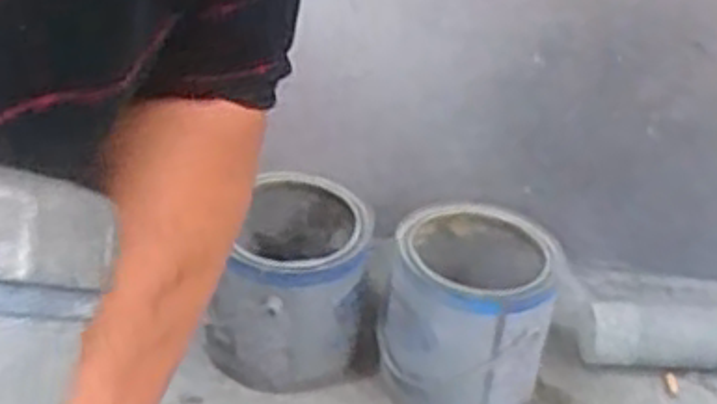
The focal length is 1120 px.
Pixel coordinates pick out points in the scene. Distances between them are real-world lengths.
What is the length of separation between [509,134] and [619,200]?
14.3 cm

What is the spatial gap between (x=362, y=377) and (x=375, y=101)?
0.276 meters

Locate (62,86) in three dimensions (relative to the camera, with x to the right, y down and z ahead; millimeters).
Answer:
(-80, -31, 302)

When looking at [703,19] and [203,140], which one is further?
[703,19]

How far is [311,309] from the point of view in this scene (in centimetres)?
101.5

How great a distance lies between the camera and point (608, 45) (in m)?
1.103

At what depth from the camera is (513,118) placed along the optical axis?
1153 mm

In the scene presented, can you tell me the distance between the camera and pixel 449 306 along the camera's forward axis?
3.246 feet

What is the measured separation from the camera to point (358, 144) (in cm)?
113.9

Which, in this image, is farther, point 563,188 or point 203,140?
point 563,188

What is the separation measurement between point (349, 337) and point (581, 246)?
29.7 cm

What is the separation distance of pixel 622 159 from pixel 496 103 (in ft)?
0.493

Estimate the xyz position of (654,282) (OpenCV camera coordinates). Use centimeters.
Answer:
(33.4, 9.0, 125.5)

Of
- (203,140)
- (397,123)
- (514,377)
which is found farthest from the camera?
(397,123)

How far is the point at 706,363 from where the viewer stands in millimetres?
1149

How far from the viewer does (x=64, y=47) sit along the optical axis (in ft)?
0.969

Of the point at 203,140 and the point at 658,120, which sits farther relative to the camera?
the point at 658,120

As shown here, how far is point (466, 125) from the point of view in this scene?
1.153 meters

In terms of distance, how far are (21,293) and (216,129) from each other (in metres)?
0.233

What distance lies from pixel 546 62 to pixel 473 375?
326 mm

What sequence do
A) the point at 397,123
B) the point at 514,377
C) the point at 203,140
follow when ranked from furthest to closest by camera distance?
1. the point at 397,123
2. the point at 514,377
3. the point at 203,140

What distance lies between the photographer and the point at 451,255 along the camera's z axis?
1.135 metres

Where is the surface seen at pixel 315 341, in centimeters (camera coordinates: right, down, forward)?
(-4.0, 13.1, 104.8)
